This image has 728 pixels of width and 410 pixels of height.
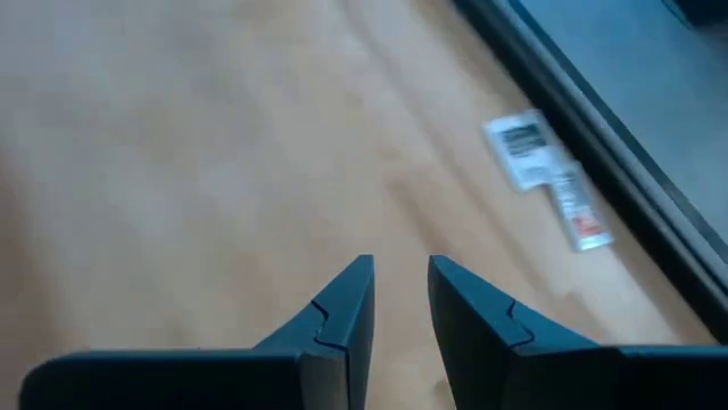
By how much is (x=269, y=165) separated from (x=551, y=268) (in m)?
0.189

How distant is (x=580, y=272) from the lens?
24.0 cm

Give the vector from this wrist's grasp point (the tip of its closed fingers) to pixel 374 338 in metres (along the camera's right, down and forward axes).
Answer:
(-0.009, 0.052, 0.088)

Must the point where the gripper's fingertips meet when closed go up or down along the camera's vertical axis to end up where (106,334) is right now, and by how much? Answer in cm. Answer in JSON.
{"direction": "down", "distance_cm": 4.2}

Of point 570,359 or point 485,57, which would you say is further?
point 485,57

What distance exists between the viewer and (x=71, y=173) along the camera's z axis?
19.6 centimetres

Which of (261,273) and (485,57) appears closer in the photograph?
(261,273)

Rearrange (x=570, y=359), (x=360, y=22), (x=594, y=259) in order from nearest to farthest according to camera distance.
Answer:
(x=570, y=359) < (x=594, y=259) < (x=360, y=22)

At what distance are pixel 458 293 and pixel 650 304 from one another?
238 mm

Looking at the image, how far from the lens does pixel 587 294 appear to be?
9.24 inches

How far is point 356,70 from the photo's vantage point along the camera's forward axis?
264mm

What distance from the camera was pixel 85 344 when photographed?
6.62 inches

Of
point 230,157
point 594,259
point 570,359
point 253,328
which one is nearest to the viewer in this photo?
point 570,359

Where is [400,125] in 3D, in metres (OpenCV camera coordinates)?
(0.020, -0.055, 0.254)

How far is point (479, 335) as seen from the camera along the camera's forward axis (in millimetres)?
68

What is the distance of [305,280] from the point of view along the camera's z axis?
0.658ft

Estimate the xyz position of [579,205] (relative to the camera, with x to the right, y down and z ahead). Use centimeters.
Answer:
(14.7, -0.1, 26.0)

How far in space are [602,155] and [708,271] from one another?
0.328 ft

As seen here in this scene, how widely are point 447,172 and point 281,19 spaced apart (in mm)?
164

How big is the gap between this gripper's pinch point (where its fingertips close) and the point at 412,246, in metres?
0.114

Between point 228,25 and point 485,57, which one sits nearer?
point 228,25

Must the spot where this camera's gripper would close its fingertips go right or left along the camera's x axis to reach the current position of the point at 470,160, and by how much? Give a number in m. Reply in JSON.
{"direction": "right", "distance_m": 0.058}

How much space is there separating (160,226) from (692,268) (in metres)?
0.329

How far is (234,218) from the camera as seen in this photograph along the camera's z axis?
0.205 metres

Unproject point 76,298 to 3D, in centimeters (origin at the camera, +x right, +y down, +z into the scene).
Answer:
(-14.1, 4.4, 17.4)

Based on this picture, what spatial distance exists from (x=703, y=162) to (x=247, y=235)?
6.042 feet

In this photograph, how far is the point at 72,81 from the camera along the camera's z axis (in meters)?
0.215
